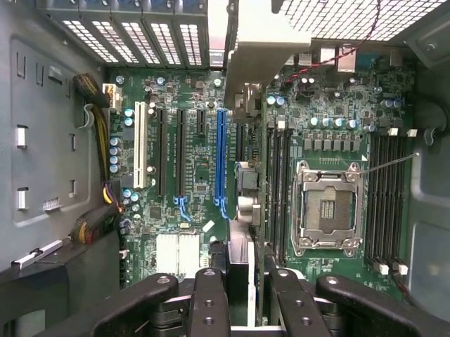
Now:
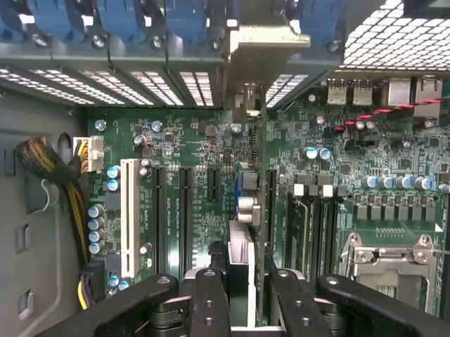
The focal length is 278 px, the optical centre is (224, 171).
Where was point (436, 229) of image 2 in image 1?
[363, 159]
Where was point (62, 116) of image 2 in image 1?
[95, 69]
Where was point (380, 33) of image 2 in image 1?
[298, 7]
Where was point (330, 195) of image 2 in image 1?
[283, 127]
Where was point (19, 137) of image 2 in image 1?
[73, 74]
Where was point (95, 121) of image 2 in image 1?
[116, 76]
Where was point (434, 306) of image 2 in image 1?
[363, 217]
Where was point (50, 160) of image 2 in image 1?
[95, 87]
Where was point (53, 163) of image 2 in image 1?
[96, 89]
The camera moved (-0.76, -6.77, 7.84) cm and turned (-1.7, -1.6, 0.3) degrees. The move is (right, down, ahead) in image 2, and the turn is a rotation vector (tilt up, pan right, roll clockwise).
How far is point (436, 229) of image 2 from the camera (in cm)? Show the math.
In image 1: (363, 159)
Lens distortion: small
Without the rotation = (363, 159) rotated by (1.7, 1.6, -0.3) degrees = (373, 150)
Parallax in y = 150 - 229 = -79 px
Pixels from centre = 150 - 171 = -21 px
Depth = (focal length * move down - pixels from centre * move ahead) / parallax = (278 * (-6.77) - (-21) * 7.84) / (-79) = (-1882.06 - (-164.64)) / (-79) = -1717.42 / (-79) = 21.7 cm
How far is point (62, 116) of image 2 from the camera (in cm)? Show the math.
In image 1: (95, 69)
Lens distortion: small
Without the rotation = (95, 69) rotated by (1.7, 1.6, -0.3) degrees = (102, 62)
Parallax in y = 62 - 116 = -54 px
Pixels from centre = 62 - 171 = -109 px
Depth = (focal length * move down - pixels from centre * move ahead) / parallax = (278 * (-6.77) - (-109) * 7.84) / (-54) = (-1882.06 - (-854.56)) / (-54) = -1027.5 / (-54) = 19.0 cm
